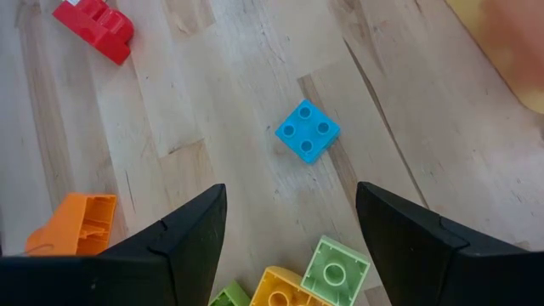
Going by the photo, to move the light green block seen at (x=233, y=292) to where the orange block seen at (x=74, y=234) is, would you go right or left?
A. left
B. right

A

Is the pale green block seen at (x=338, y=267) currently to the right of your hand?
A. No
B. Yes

B

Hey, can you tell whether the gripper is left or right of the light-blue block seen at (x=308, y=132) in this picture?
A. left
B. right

A

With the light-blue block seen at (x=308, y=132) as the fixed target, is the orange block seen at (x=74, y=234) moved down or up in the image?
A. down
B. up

B

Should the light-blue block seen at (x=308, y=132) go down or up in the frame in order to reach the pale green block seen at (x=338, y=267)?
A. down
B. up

A

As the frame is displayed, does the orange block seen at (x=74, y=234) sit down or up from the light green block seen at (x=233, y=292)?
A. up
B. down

A

